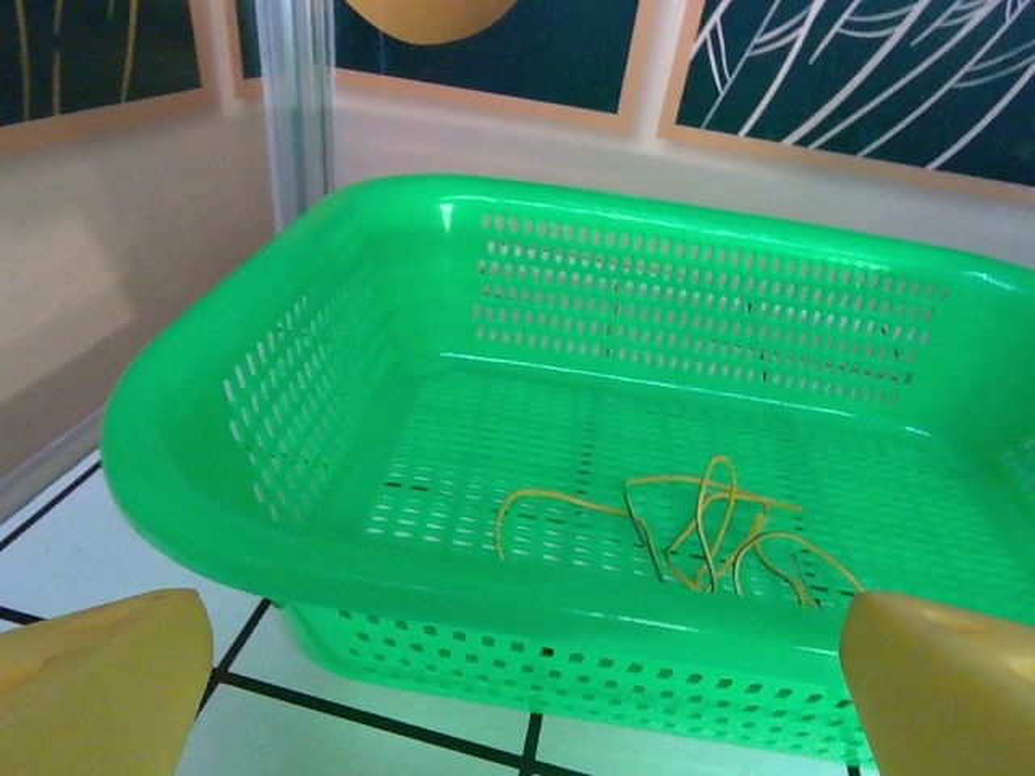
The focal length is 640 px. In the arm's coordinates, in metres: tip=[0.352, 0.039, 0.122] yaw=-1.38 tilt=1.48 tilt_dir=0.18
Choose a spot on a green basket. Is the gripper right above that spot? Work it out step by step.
Green basket: at (180, 487)
Going straight down, the gripper lands: below the image
Gap right in the image ~ -0.070 m
Gap up in the image ~ 0.041 m
Image right, in the arm's axes = (cos(yaw), sin(yaw)) = (cos(-1.38), sin(-1.38)) = (0.190, -0.982)
Image up, in the arm's axes = (-sin(yaw), cos(yaw)) = (0.982, 0.190)
Move = gap right * image right + gap up * image up = -0.070 * (0.190, -0.982) + 0.041 * (0.982, 0.190) = (0.027, 0.077) m
New position = tip + move = (0.352, 0.039) + (0.027, 0.077) = (0.379, 0.116) m
Length of the move = sqrt(0.027**2 + 0.077**2) = 0.082 m
Lined up (within 0.02 m)? 0.082 >= 0.02, so no
